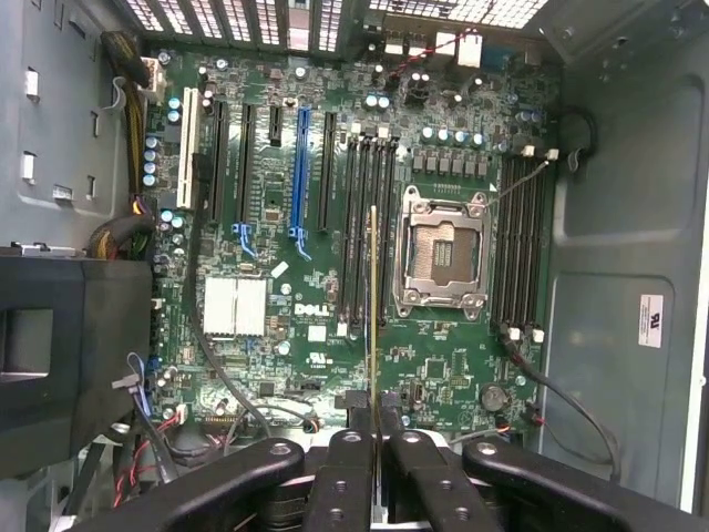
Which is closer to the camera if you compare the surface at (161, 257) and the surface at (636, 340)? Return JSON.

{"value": "surface at (636, 340)"}

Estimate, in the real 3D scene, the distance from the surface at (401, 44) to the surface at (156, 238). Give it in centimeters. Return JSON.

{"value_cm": 23.4}

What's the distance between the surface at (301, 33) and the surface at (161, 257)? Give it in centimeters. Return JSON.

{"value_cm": 18.8}

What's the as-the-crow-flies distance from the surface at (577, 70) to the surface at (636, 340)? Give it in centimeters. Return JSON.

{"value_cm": 21.3}

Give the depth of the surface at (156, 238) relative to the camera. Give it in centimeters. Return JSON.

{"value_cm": 32.4}

